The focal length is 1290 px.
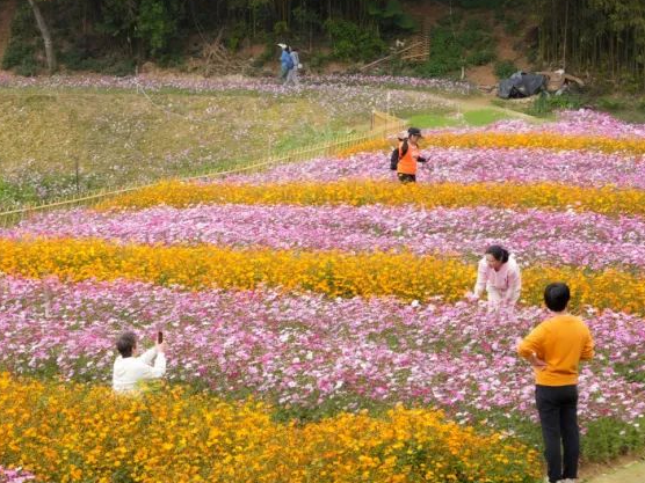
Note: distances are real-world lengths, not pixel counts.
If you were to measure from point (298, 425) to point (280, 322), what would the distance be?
10.3 feet

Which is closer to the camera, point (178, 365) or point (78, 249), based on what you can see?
point (178, 365)

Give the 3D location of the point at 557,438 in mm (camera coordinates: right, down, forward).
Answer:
(1839, 1547, 10163)

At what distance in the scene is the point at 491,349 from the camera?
44.6 feet

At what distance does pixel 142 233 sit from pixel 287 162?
7.53 metres

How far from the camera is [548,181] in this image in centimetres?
2342

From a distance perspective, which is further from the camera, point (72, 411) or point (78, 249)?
point (78, 249)

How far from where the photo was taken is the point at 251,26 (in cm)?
4709

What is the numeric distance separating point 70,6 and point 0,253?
1179 inches

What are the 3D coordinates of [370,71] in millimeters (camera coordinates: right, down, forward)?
(1638, -5837, 44597)

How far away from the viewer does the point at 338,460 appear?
10.2m

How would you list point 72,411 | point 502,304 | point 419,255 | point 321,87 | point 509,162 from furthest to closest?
point 321,87 > point 509,162 > point 419,255 > point 502,304 > point 72,411

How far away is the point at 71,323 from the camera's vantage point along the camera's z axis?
15.6 m

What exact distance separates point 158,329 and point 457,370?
403 cm

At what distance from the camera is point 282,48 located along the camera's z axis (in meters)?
41.6

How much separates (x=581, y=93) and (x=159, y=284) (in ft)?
78.3

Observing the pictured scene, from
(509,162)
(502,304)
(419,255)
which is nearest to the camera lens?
(502,304)

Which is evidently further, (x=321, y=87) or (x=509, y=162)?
(x=321, y=87)

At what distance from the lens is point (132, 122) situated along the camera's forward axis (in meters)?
33.7

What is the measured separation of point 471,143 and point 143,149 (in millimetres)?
8938

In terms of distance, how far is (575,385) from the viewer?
10.0 meters

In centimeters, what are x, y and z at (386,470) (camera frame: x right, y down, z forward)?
(50, 178, 999)

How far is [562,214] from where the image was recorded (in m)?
20.1
